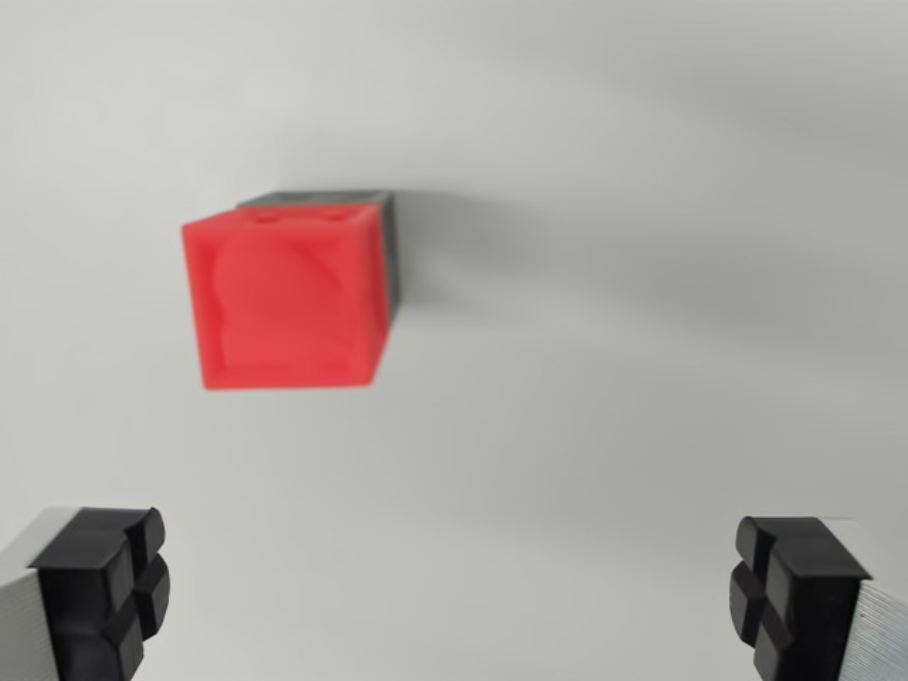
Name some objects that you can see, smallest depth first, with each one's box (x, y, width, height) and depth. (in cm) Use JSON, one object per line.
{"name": "red cube", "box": [183, 192, 216, 197], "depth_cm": 22.8}
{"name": "gray block", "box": [238, 190, 164, 132], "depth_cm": 29.8}

